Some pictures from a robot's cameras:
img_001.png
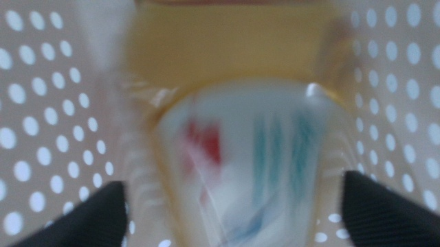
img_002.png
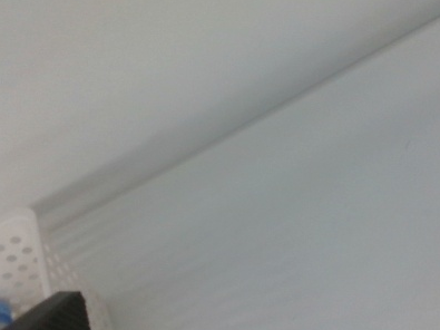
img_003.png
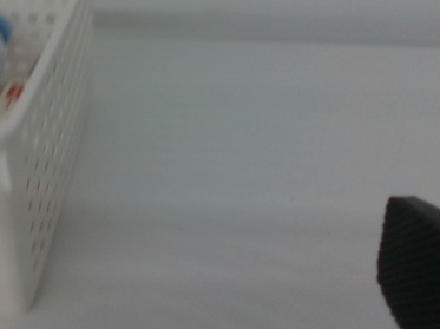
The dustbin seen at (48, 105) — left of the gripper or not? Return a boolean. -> true
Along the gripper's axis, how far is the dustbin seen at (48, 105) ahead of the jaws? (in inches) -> 7.0
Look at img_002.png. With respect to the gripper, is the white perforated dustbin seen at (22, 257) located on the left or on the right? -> left
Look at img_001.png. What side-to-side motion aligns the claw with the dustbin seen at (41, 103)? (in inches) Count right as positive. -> -4.2
